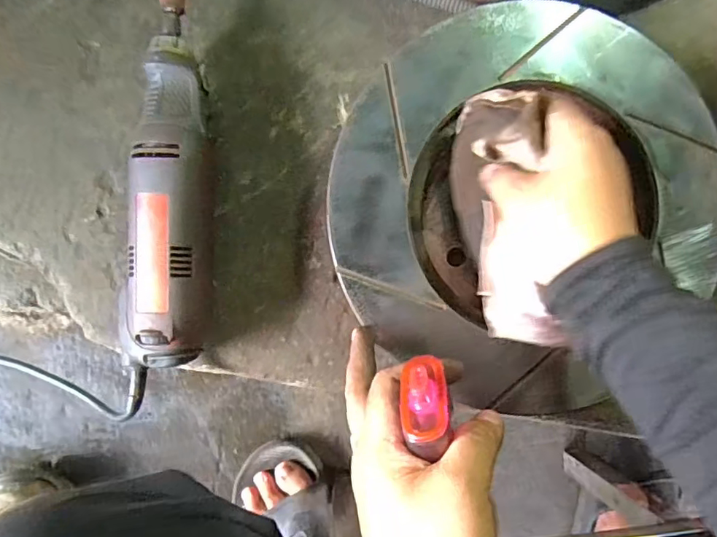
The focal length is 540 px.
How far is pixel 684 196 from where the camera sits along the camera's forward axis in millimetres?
342

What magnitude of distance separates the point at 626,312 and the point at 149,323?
10.29 inches

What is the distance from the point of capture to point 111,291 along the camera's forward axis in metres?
0.36

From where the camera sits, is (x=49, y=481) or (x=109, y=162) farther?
(x=49, y=481)

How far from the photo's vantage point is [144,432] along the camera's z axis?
0.58m

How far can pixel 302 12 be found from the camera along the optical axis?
0.38 m

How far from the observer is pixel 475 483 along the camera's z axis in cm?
21.6

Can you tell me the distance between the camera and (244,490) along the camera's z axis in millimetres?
569

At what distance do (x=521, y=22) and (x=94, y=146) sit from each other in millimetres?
286

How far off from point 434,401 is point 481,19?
0.798ft

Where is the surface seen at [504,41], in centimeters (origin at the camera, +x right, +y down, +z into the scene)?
(9.0, -13.9, 33.7)

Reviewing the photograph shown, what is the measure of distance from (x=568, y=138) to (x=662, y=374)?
0.412 feet

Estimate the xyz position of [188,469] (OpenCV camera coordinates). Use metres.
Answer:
(-0.187, 0.224, 0.587)

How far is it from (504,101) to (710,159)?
0.15m

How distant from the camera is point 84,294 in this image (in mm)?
364

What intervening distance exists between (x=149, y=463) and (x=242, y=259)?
0.34 m

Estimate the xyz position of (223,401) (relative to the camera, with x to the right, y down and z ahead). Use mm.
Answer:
(-148, 148, 588)

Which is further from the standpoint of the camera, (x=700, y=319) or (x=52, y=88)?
(x=52, y=88)

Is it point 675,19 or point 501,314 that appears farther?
point 675,19

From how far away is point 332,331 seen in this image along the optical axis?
371mm

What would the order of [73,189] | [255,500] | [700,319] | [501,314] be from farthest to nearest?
[255,500], [73,189], [501,314], [700,319]

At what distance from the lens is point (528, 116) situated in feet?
0.93

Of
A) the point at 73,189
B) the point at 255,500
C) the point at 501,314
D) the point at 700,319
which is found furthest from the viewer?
the point at 255,500
